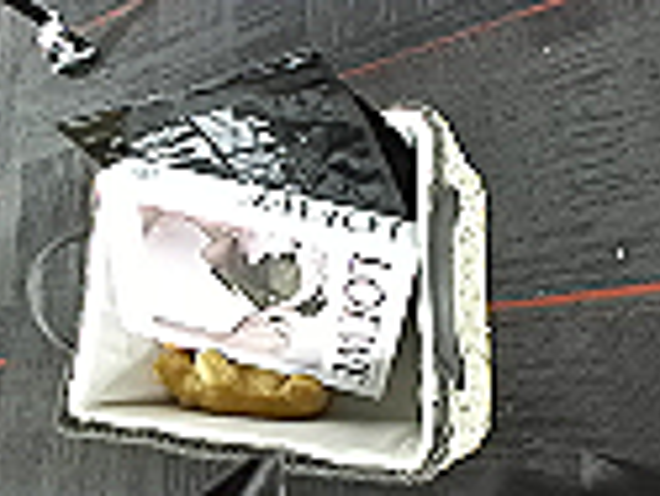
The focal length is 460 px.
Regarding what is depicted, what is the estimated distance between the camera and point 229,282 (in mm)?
401

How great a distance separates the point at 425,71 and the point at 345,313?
33.7 cm

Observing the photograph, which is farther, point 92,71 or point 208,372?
point 92,71

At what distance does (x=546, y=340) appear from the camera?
0.431m

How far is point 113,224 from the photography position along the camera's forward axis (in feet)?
1.333

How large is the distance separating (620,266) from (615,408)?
130mm

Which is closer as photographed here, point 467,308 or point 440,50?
point 467,308

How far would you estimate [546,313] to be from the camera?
0.436m

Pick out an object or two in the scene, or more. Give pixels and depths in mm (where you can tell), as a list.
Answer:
- basket (467,345)
- small caster (60,44): 804 mm

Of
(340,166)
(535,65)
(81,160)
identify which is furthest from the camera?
(81,160)

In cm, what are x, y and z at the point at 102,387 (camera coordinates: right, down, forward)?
(-23.3, 14.5, 49.0)

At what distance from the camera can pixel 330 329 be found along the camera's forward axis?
0.397 meters

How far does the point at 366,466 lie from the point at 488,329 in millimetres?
200

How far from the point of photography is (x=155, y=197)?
0.376 metres

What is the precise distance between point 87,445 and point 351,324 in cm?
52.4

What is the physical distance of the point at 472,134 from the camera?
510mm

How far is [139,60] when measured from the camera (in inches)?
31.78

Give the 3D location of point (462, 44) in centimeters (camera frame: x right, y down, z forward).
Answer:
(15.7, -24.2, 53.9)
